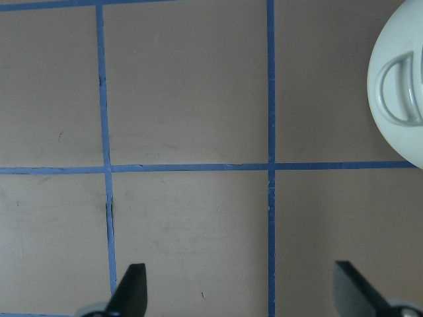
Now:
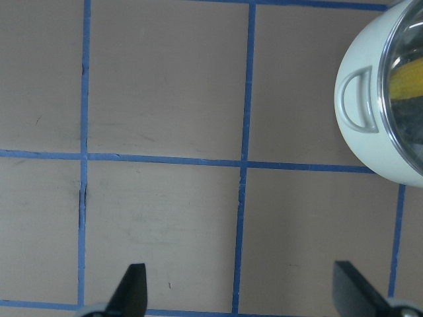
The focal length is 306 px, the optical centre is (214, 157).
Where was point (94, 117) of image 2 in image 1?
[114, 129]
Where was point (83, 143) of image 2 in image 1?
[106, 156]
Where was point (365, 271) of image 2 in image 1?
[411, 273]
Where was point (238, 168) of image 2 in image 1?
[266, 171]
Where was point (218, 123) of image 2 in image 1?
[241, 126]
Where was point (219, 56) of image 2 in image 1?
[238, 54]
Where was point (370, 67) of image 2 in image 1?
[411, 53]
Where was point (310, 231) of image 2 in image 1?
[348, 233]
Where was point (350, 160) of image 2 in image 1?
[389, 155]
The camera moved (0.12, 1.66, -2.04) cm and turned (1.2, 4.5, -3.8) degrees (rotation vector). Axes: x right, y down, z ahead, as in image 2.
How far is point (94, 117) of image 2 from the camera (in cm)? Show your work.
In image 1: (114, 129)
Lens distortion: small
With the camera's turn undone = (114, 129) rotated by (-1.2, -4.5, 3.8) degrees = (89, 127)
Shift in y = 127 - 117 = 10 px
Pixels from centre = 127 - 157 = -30 px
Depth = (focal length * move down - pixels from centre * move ahead) / shift = (306 * 1.66 - (-30) * (-2.04)) / 10 = (507.96 - 61.2) / 10 = 446.76 / 10 = 44.7 cm
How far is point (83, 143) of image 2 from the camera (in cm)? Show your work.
In image 1: (106, 156)
Lens distortion: small
With the camera's turn undone = (106, 156) rotated by (-1.2, -4.5, 3.8) degrees = (78, 154)
Shift in y = 154 - 143 = 11 px
Pixels from centre = 154 - 157 = -3 px
Depth = (focal length * move down - pixels from centre * move ahead) / shift = (306 * 1.66 - (-3) * (-2.04)) / 11 = (507.96 - 6.12) / 11 = 501.84 / 11 = 45.6 cm
